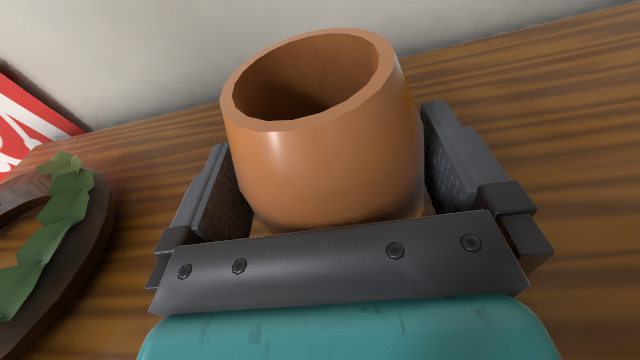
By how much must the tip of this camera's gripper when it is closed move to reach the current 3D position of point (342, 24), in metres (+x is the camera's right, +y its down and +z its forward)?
(0.021, -0.153, 0.129)

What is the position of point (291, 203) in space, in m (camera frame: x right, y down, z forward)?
(-0.008, 0.007, 0.069)

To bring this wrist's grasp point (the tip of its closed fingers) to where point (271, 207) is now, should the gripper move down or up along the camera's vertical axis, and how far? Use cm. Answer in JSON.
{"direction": "down", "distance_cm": 2.4}

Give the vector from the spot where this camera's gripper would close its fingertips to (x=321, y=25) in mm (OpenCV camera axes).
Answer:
(-2, -152, 129)

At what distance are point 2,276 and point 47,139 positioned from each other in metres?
0.33

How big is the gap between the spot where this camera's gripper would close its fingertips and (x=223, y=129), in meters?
0.17

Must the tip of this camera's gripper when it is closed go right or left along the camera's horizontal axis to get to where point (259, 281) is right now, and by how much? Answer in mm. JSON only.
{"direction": "left", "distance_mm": 20}

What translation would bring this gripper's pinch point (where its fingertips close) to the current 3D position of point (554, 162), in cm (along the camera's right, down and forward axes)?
(14.7, 0.5, 2.2)

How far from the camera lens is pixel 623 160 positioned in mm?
143

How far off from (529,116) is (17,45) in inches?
20.16

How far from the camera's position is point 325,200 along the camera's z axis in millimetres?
67

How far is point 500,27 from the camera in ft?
0.88

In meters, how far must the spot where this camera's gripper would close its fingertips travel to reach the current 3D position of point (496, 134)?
0.14

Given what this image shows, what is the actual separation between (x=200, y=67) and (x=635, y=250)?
0.39 meters

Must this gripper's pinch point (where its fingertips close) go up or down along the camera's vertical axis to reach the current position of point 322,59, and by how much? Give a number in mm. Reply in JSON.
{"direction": "up", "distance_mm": 30}

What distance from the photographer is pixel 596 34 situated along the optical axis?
214 mm

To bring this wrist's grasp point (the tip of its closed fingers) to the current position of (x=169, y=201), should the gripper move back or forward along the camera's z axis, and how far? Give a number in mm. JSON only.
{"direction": "forward", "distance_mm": 83}

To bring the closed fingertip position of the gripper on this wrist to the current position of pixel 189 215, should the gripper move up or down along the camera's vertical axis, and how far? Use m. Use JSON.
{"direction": "down", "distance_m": 0.030}

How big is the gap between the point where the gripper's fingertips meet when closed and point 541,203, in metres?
0.13

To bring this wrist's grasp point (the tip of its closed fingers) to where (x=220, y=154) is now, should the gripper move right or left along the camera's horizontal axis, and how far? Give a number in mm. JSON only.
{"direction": "left", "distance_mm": 53}
